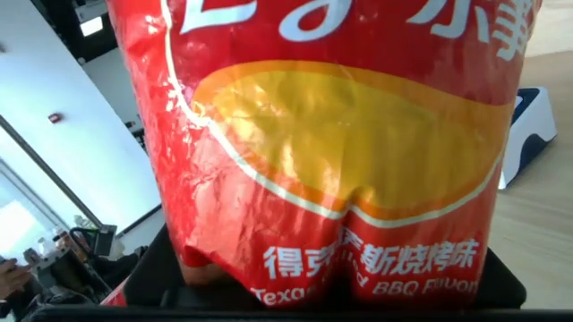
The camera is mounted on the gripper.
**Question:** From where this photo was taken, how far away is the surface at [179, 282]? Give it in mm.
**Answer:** Somewhere near 70 millimetres.

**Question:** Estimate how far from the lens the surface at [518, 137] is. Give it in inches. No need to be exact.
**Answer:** 12 inches or so.

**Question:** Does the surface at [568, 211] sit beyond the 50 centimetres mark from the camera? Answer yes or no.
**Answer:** no

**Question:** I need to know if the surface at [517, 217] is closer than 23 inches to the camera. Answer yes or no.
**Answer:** yes

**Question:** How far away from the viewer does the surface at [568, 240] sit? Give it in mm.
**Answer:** That's 234 millimetres.

